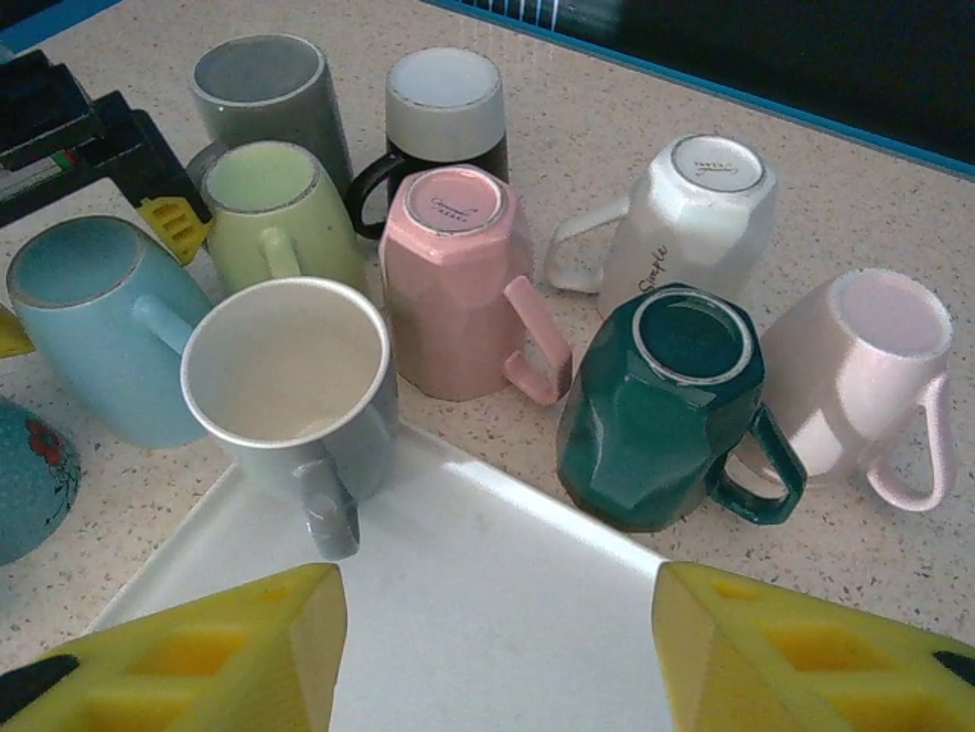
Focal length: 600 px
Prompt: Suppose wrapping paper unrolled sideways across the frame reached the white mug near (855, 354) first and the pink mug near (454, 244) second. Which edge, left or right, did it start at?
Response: right

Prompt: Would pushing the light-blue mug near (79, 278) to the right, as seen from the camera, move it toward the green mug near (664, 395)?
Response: yes

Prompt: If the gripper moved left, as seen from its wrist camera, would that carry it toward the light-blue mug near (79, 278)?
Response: yes

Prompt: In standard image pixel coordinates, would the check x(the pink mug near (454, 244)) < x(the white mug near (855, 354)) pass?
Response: yes

